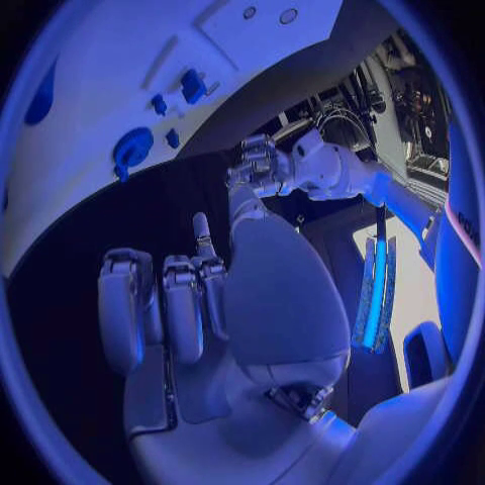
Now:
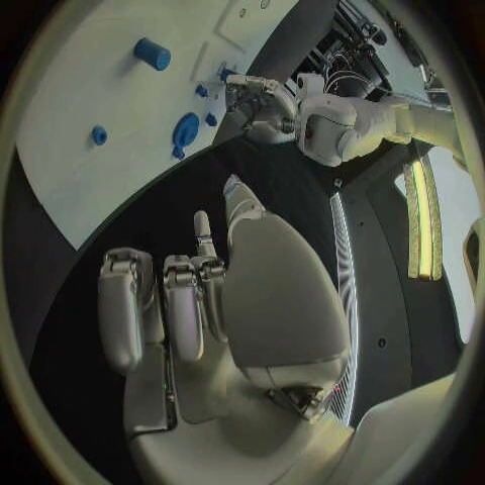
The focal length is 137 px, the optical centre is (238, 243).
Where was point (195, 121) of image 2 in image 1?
[147, 141]
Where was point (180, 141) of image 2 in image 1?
[122, 160]
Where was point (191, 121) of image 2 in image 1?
[140, 140]
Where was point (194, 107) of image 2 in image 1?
[148, 122]
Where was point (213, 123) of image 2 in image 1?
[174, 145]
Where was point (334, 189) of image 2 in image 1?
[296, 223]
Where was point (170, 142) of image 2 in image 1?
[111, 159]
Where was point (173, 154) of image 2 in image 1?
[115, 171]
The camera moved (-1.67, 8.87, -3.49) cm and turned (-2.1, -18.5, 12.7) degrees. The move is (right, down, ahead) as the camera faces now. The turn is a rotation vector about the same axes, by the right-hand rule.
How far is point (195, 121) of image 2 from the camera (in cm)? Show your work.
In image 1: (147, 141)
Lens distortion: too large to triangulate
Depth ≈ 21.3 cm
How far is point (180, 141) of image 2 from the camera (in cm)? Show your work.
In image 1: (122, 160)
Lens distortion: too large to triangulate
Depth ≈ 22.0 cm
